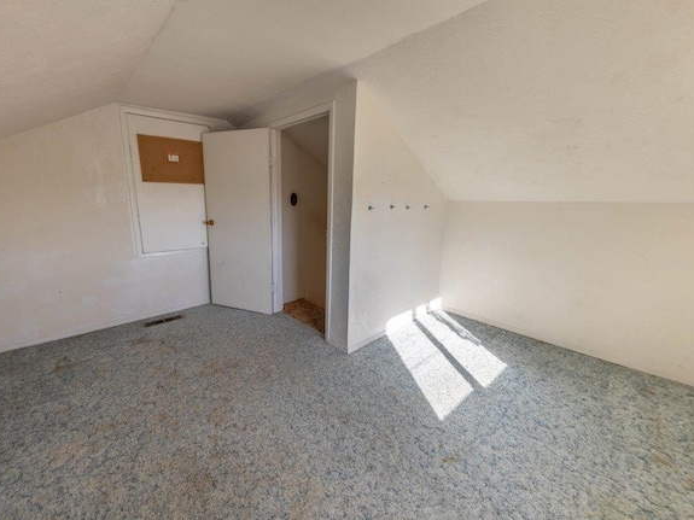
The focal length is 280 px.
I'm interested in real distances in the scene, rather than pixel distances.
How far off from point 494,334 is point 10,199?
4147 millimetres

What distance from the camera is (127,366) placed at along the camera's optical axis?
2.10m

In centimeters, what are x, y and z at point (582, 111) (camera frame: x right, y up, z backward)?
(130, 82, -153)

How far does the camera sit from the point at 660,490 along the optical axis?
124cm

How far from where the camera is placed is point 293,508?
1.16 meters

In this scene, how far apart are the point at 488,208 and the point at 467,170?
0.54 meters

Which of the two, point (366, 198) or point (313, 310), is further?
point (313, 310)

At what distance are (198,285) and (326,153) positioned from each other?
2064mm

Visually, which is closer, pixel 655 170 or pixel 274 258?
pixel 655 170

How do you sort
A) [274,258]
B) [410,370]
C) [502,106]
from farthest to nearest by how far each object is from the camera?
1. [274,258]
2. [410,370]
3. [502,106]

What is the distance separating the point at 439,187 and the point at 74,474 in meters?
3.18

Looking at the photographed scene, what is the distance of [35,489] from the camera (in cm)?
123

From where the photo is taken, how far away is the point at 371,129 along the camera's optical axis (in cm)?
211

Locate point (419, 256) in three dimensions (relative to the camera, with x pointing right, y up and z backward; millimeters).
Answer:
(735, 38, -2835)

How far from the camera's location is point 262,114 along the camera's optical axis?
2814 millimetres

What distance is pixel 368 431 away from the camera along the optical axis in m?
1.54

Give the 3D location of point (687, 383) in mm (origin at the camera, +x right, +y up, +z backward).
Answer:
(2428, -876, -1965)

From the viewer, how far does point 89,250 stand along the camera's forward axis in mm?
2561

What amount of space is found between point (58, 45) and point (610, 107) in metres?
2.59

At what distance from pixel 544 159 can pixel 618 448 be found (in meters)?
1.77

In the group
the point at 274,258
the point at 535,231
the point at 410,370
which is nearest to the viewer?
the point at 410,370

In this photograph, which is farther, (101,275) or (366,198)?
(101,275)

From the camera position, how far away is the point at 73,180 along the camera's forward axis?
7.96ft
